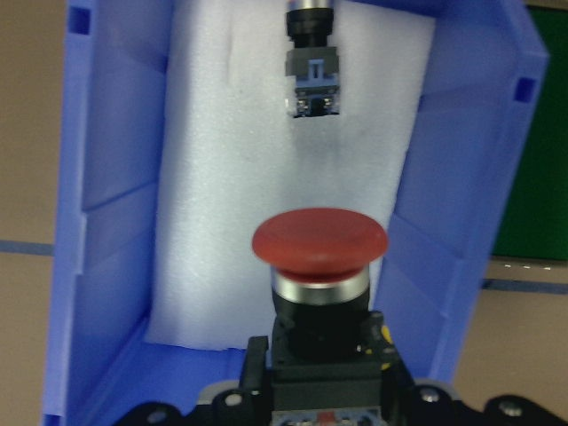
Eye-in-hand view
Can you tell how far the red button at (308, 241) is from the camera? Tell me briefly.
The camera sees the red button at (308, 241) at a depth of 14 cm.
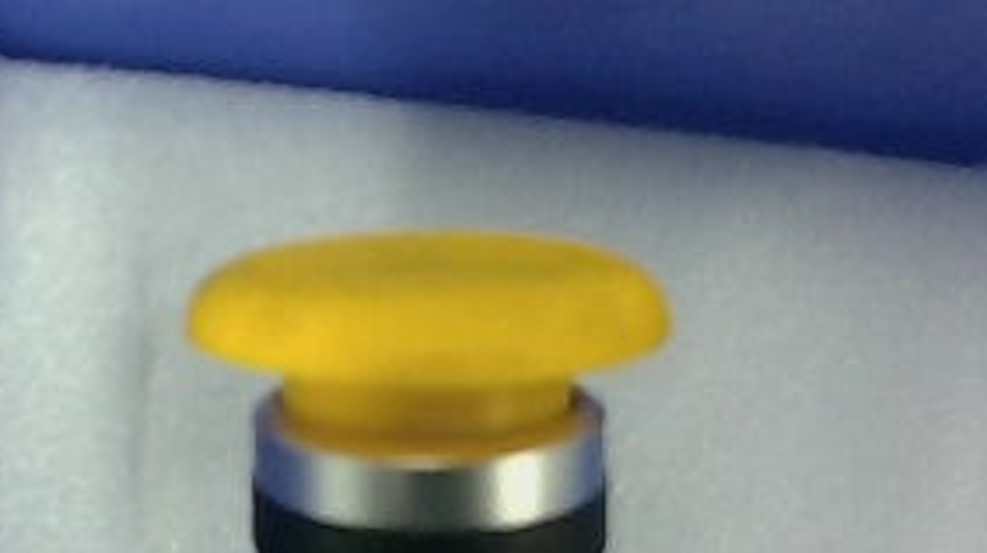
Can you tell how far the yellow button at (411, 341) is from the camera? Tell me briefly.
The camera sees the yellow button at (411, 341) at a depth of 12 cm.
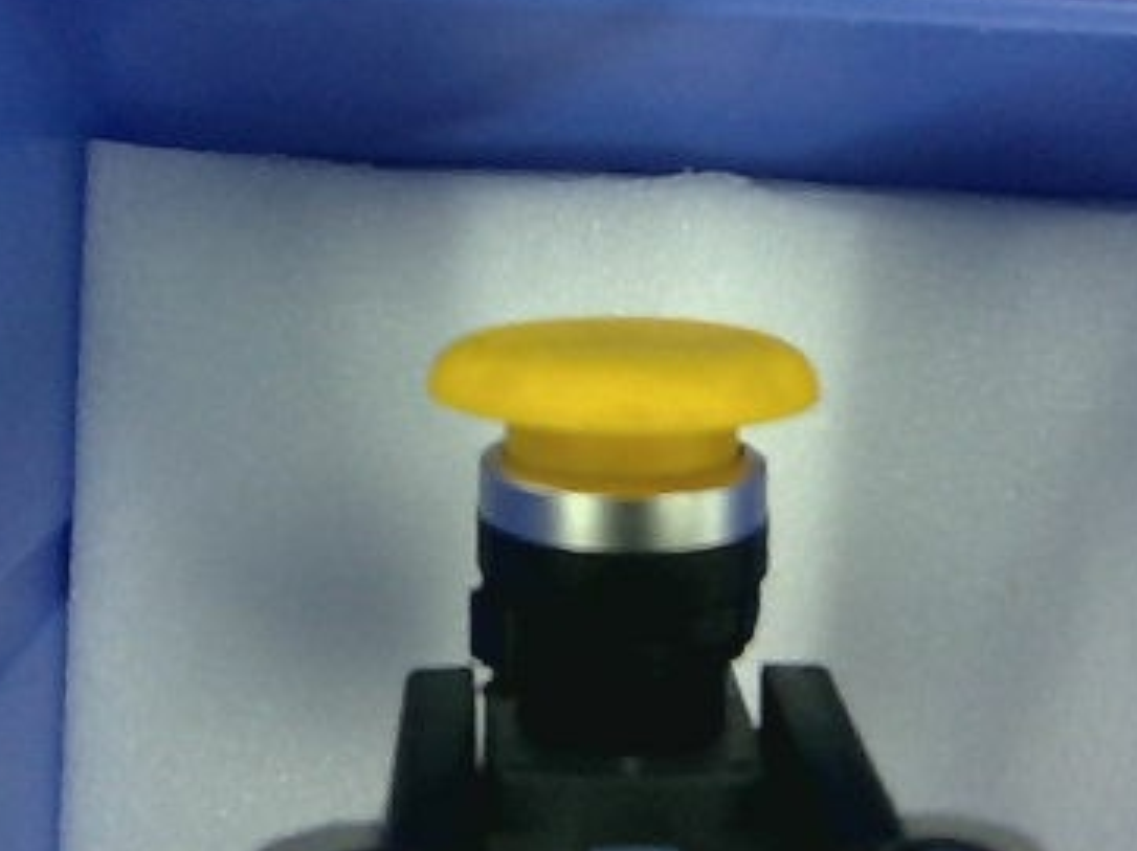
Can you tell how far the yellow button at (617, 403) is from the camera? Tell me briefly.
The camera sees the yellow button at (617, 403) at a depth of 14 cm.
